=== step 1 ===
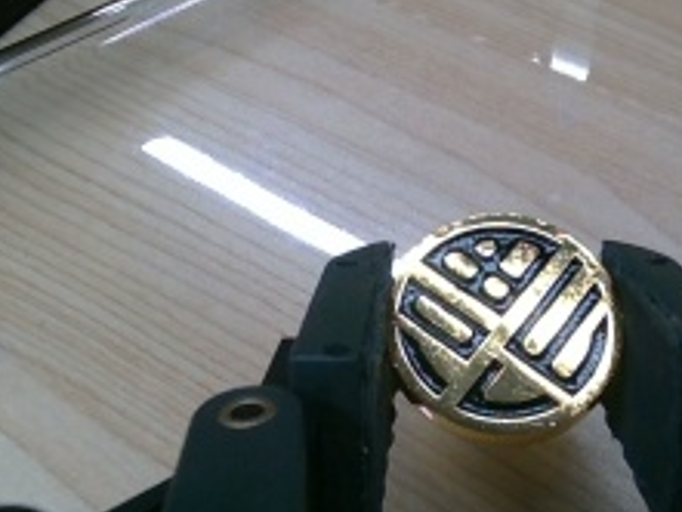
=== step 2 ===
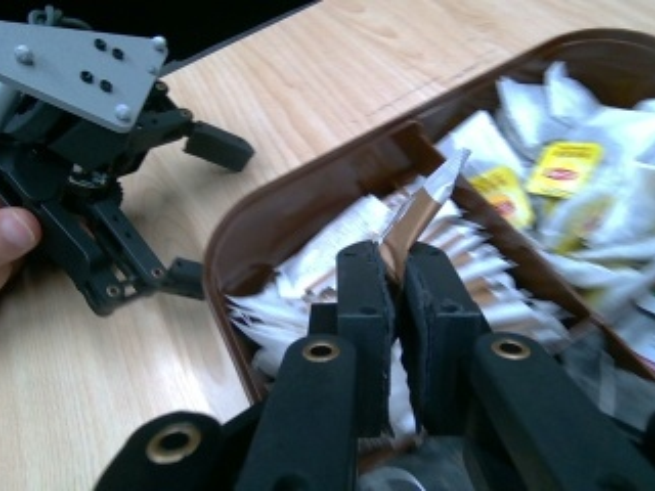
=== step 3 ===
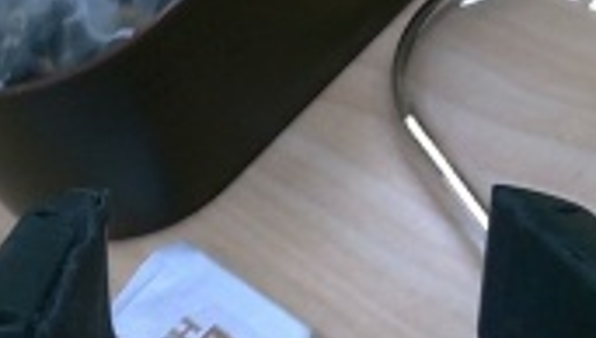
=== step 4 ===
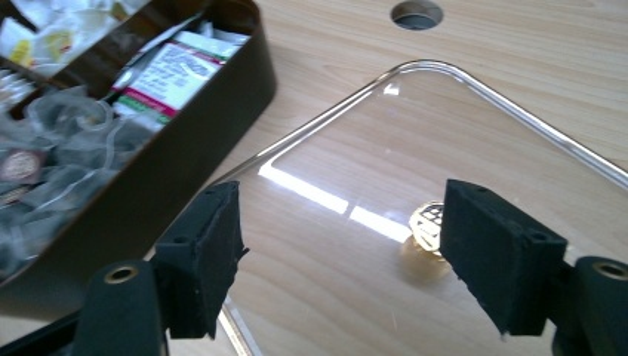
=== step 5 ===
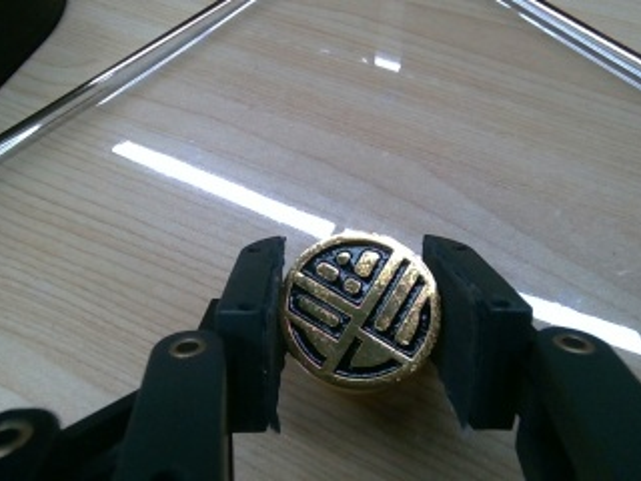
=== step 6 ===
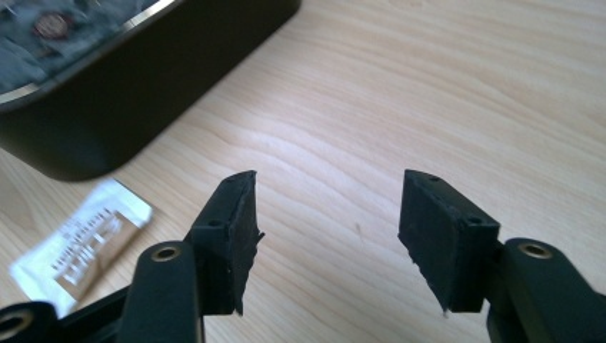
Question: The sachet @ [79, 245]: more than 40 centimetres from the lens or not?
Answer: No

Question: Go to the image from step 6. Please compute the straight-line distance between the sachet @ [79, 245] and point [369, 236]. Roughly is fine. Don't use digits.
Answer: Fifteen centimetres

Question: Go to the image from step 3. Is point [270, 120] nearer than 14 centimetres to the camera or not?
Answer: No

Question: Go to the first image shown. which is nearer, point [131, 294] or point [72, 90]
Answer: Point [131, 294]

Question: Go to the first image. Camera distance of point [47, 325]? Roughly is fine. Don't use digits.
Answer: Fifteen centimetres

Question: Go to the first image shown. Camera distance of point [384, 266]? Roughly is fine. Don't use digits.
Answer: Nine centimetres

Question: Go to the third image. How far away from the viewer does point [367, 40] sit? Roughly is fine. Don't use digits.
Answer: Twenty-one centimetres

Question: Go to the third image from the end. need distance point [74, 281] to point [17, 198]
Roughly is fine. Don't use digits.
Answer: Six centimetres

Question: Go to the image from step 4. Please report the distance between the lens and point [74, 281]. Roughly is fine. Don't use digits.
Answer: Seventeen centimetres

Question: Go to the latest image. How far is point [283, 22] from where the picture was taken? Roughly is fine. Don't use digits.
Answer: Twenty-six centimetres

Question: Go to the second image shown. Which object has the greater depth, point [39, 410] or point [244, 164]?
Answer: Point [244, 164]

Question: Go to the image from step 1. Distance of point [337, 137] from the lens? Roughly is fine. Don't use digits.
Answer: Sixteen centimetres

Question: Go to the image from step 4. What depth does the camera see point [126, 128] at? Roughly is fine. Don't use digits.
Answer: Twenty centimetres

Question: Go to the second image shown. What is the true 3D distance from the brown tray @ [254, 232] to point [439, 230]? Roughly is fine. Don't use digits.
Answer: Nine centimetres

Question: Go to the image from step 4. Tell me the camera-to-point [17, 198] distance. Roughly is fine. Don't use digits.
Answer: Nineteen centimetres

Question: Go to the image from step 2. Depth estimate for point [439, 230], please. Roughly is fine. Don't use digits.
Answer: Twenty-one centimetres

